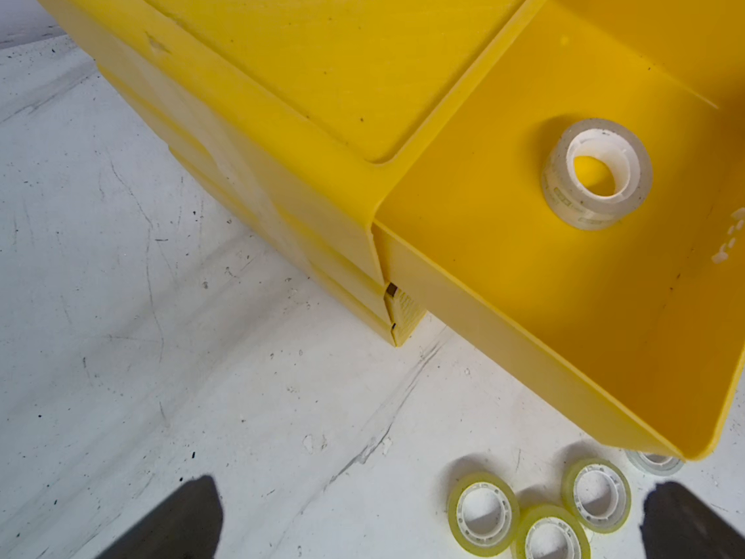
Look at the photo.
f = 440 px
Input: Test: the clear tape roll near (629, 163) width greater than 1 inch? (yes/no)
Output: Yes
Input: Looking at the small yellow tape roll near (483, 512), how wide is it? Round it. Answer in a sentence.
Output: It's about 2 inches across.
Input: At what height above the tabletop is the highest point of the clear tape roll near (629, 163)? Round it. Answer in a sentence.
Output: Its top is 7 inches up.
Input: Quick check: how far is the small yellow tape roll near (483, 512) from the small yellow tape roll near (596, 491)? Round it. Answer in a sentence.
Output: That's roughly 3 inches.
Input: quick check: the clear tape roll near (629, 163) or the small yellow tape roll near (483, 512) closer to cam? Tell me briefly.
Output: The clear tape roll, I think.
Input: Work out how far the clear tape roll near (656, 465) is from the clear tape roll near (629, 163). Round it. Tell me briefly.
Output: Around 9 inches.
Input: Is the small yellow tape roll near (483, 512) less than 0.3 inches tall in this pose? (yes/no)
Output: No
